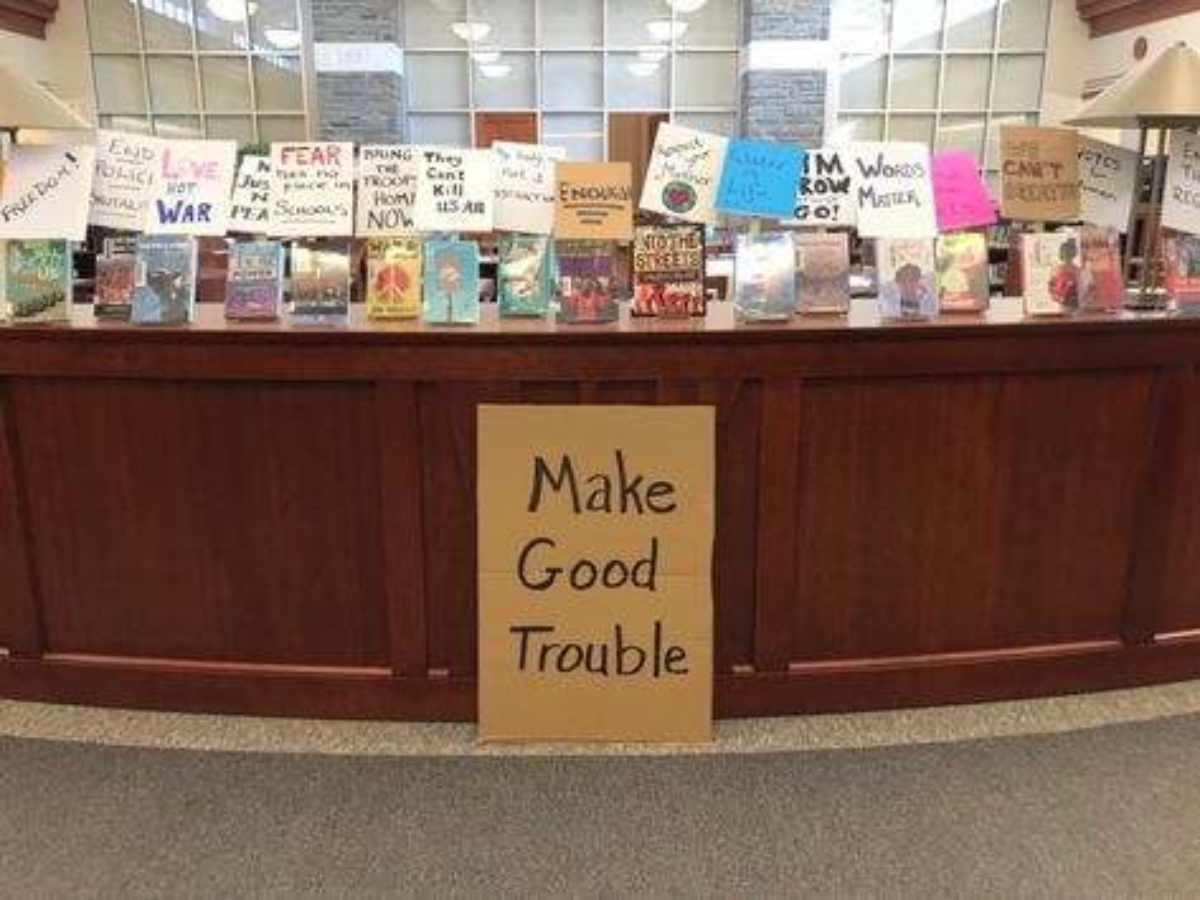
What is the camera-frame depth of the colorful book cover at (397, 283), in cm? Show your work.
Opposite edges: (393, 237), (393, 319)
Actual span parallel to the image plane ≈ 18.5 cm
Apparent span = 319 - 237 = 82 px
Focal length ≈ 930 px
Depth = focal length · actual span / apparent span = 930 · 18.5 / 82 = 209.8 cm
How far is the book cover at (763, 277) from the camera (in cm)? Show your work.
Opposite edges: (763, 232), (763, 322)
Actual span parallel to the image plane ≈ 20.0 cm
Apparent span = 322 - 232 = 90 px
Depth = focal length · actual span / apparent span = 930 · 20.0 / 90 = 206.7 cm
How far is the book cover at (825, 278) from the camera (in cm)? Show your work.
Opposite edges: (821, 231), (823, 314)
Actual span parallel to the image plane ≈ 18.6 cm
Apparent span = √((823 - 821)² + (314 - 231)²) = 83 px
Depth = focal length · actual span / apparent span = 930 · 18.6 / 83 = 208.4 cm
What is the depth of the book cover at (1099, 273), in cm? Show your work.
Opposite edges: (1101, 227), (1101, 311)
Actual span parallel to the image plane ≈ 19.5 cm
Apparent span = 311 - 227 = 84 px
Depth = focal length · actual span / apparent span = 930 · 19.5 / 84 = 215.9 cm
